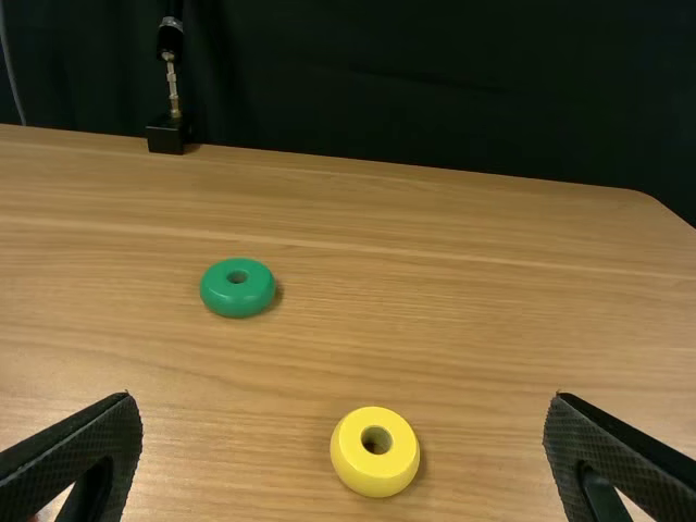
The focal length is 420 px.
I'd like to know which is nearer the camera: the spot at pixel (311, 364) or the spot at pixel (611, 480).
the spot at pixel (611, 480)
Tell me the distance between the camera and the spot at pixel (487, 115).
around 26.2 inches
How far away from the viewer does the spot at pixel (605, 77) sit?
around 24.5 inches
